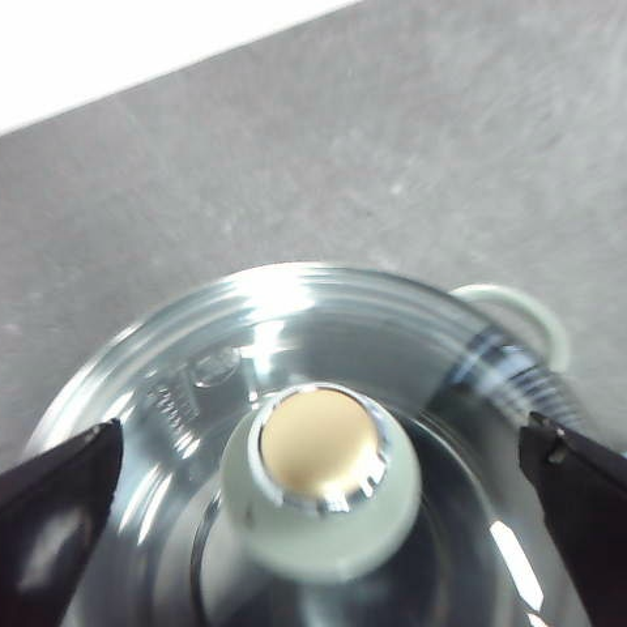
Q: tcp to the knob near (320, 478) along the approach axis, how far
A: Approximately 4.0 centimetres.
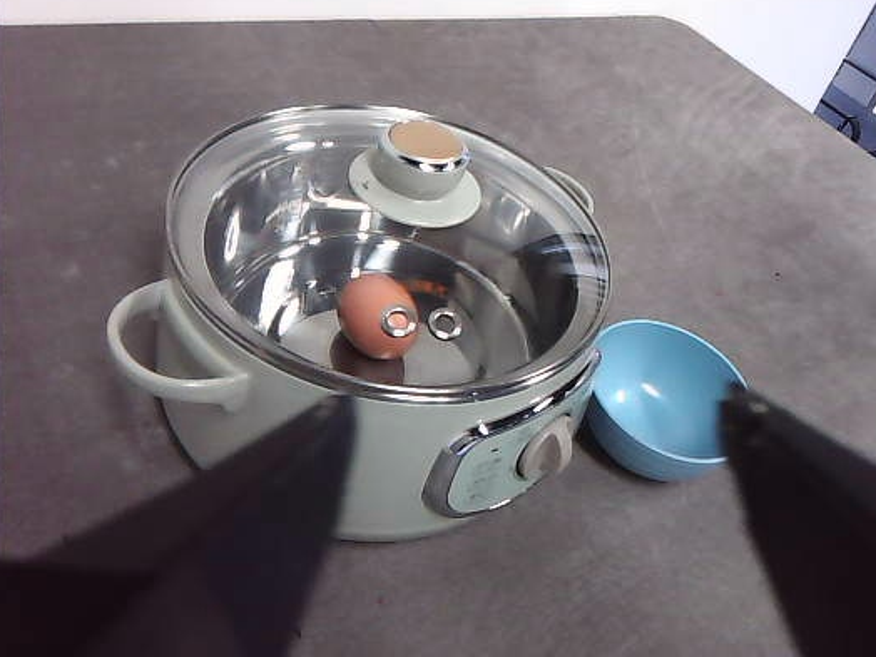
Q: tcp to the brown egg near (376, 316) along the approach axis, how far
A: Approximately 29.8 centimetres.
